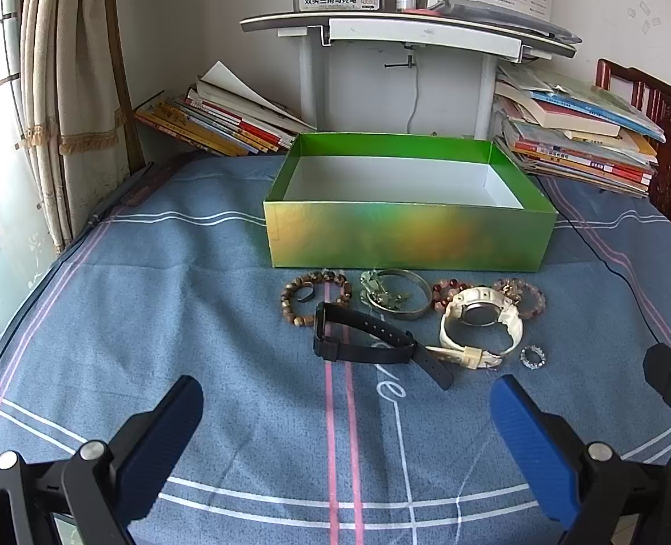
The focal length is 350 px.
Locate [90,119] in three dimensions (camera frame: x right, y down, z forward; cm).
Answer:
(-33.8, -21.1, 36.4)

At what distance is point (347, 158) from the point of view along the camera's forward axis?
18.49 inches

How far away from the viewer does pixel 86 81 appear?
13.09 inches

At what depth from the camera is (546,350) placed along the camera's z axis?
252mm

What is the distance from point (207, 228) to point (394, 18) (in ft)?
1.119

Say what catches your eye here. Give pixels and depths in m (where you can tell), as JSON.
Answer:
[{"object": "brown bead bracelet", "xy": [314, 295]}, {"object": "small sparkling ring", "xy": [534, 356]}, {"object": "metal bangle", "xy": [396, 298]}, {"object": "cream watch", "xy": [482, 318], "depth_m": 0.266}, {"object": "table", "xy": [208, 327], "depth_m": 0.281}]

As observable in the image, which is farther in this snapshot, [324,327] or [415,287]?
[415,287]

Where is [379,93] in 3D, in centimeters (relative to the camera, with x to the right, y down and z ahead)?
(8.8, -36.8, 65.3)

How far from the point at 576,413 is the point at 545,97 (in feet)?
1.490

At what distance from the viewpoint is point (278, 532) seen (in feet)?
0.519

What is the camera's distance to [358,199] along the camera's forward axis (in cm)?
45.5

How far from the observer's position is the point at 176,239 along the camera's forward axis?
386 millimetres

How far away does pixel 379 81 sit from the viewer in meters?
0.637

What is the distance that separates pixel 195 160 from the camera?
0.577 metres

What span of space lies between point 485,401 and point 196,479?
7.98 inches

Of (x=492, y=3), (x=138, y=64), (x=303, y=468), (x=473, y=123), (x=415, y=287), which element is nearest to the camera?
(x=303, y=468)

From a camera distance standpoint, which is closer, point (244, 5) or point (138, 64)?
point (138, 64)

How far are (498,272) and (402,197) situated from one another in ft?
0.570
